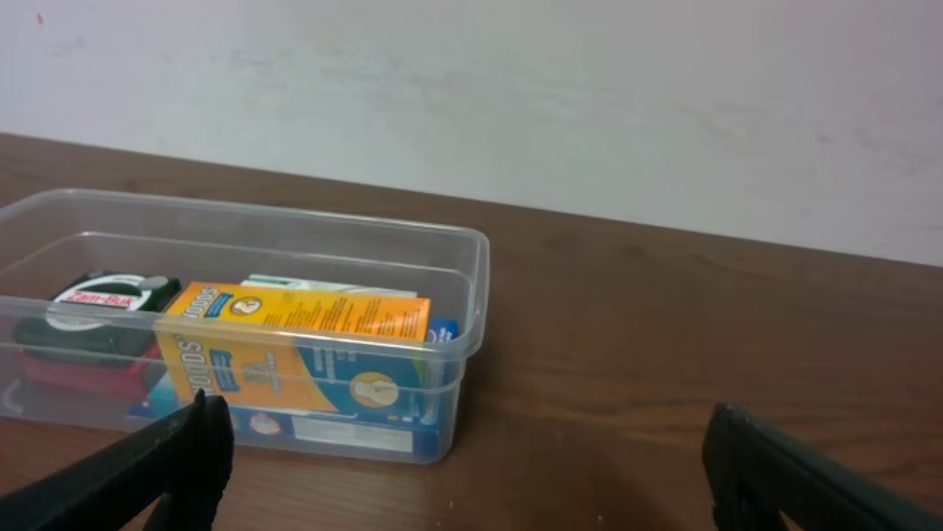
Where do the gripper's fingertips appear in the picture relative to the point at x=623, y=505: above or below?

The gripper's fingertips appear above the point at x=623, y=505 in the picture.

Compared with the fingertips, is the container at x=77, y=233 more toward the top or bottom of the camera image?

The container at x=77, y=233 is nearer the top of the camera image than the fingertips.

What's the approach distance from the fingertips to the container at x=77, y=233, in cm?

About 24.3 cm.

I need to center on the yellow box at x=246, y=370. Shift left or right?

I'm going with left.

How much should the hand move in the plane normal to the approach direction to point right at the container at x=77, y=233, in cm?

You'd move 28.1 cm left and 5.0 cm down.

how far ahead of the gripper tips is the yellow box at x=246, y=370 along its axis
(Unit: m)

Approximately 0.128 m.

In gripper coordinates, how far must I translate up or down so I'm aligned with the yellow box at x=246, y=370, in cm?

Move 8.2 cm down.

